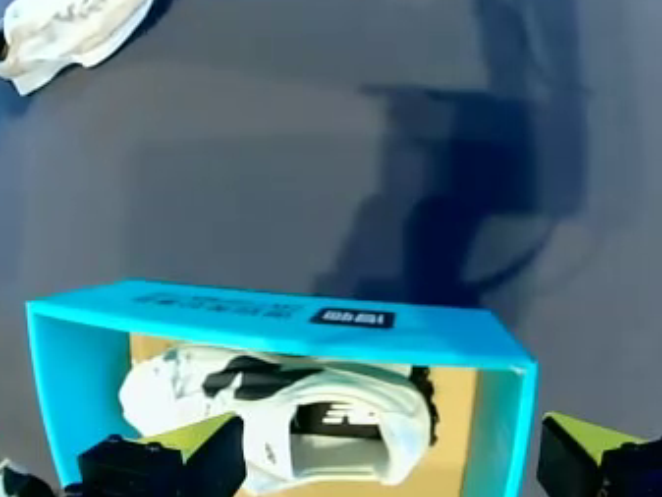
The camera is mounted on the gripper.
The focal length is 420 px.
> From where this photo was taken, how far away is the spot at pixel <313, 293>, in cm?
approximately 36.8 centimeters
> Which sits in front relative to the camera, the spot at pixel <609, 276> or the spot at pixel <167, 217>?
the spot at pixel <609, 276>
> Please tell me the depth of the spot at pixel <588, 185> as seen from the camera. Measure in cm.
approximately 31.5 centimeters
